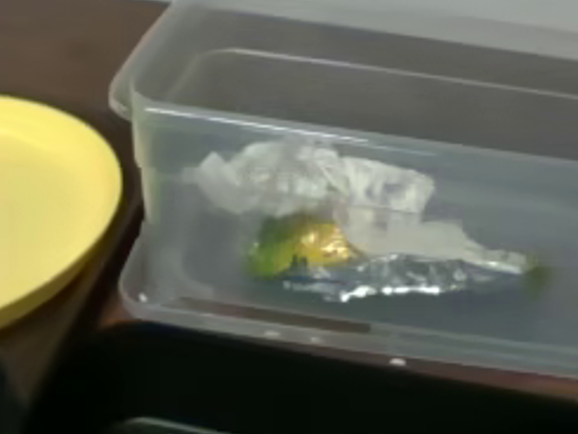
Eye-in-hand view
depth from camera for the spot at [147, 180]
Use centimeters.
31.9 cm.
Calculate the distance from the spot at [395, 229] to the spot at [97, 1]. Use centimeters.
39.2 cm.
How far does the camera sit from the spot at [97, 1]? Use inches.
24.1 in.
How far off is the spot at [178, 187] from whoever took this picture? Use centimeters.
32.0 cm.
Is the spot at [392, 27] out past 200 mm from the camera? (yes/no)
Yes.
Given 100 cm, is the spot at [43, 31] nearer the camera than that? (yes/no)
Yes.
